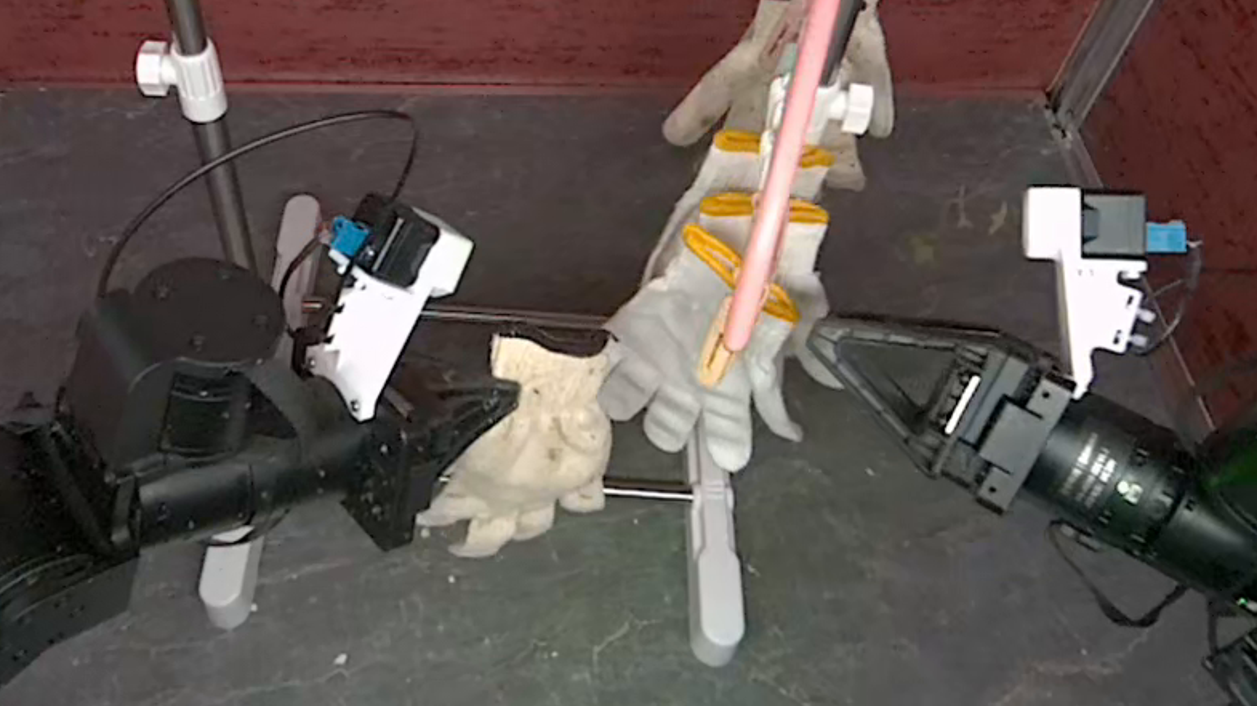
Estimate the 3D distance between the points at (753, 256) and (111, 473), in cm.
26.9
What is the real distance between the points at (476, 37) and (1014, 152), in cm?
56.6
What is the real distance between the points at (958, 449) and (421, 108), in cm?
80.7
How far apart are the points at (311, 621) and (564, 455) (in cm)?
36.3
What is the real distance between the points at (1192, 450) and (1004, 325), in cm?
62.5
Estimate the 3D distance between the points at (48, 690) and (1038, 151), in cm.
104.5
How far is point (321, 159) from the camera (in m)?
1.17
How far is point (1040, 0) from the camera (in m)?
1.17
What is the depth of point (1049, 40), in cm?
121.8
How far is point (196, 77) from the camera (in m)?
0.69
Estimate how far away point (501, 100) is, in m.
1.24
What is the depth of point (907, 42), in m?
1.22
